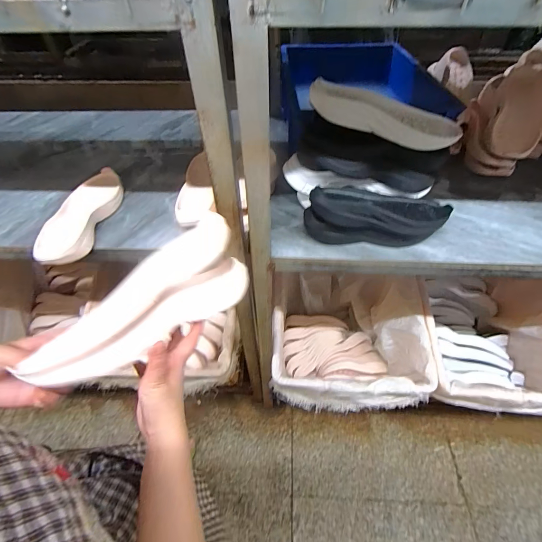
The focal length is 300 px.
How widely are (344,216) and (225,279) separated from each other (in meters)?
0.255

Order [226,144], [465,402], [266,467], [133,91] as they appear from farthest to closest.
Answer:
[133,91] > [266,467] > [465,402] > [226,144]

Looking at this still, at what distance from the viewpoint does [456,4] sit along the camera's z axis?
11.34 inches

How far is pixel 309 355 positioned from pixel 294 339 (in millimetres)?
88

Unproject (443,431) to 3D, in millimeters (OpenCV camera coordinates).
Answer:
(697, 646, 1242)

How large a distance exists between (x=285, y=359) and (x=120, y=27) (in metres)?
1.114

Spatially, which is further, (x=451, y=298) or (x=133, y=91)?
(x=133, y=91)

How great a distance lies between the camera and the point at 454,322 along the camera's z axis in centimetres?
123.0

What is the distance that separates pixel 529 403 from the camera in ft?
2.758

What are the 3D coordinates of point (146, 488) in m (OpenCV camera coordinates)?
(-0.131, 0.227, 0.324)

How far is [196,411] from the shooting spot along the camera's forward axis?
1.298m

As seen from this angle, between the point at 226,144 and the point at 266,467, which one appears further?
the point at 266,467

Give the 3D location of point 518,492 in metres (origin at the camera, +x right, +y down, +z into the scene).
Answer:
(0.897, 0.803, 1.122)

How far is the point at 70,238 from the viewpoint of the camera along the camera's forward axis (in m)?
0.562

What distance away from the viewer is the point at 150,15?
0.315 metres

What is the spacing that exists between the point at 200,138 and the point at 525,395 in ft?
3.819

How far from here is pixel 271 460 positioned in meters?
1.183

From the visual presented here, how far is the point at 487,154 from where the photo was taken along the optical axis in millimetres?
697

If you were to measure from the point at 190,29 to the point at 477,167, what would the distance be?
2.313ft

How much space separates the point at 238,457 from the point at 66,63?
7.787 ft

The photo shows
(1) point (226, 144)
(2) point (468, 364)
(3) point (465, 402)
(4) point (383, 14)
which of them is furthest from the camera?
(2) point (468, 364)

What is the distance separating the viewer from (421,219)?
21.67 inches
